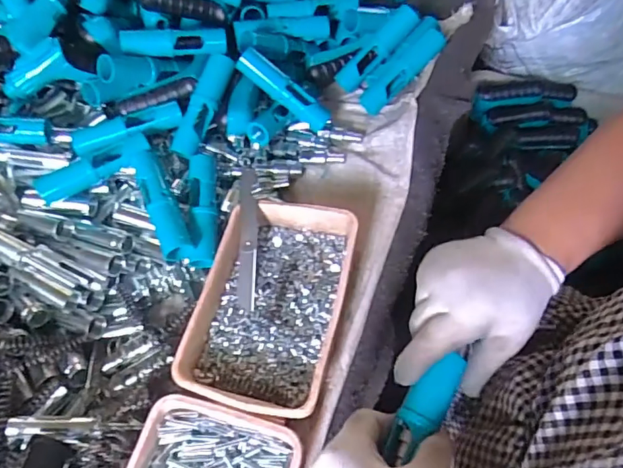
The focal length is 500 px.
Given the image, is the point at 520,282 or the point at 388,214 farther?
the point at 388,214

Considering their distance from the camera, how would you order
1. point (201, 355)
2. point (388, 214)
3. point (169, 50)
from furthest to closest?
point (169, 50)
point (388, 214)
point (201, 355)

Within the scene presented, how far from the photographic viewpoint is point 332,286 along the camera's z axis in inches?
19.38

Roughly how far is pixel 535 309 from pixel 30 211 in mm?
496

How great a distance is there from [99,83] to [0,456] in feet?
1.26

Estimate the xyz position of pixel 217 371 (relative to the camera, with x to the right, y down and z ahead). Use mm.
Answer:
(-89, 129, 471)

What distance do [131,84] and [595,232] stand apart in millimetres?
501

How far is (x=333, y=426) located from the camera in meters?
0.43

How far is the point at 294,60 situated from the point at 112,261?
328 millimetres

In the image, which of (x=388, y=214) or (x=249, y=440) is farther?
(x=388, y=214)

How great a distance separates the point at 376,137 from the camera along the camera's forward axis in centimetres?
58.0

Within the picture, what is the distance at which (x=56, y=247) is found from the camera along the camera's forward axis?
0.52 metres

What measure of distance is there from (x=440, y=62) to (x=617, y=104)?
47.0cm

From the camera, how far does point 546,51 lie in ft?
2.76

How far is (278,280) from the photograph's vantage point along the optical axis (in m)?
0.51

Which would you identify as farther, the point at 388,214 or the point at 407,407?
the point at 388,214

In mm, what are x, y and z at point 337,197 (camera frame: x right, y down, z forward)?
(29, -41, 557)

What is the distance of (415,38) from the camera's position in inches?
23.88

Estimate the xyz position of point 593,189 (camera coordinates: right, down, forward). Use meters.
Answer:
(0.213, -0.033, 0.377)

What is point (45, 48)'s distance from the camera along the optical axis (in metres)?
0.56

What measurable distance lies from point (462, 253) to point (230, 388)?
0.24 m

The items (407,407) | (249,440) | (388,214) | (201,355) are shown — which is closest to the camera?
(407,407)

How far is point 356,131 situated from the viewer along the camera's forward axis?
0.59m
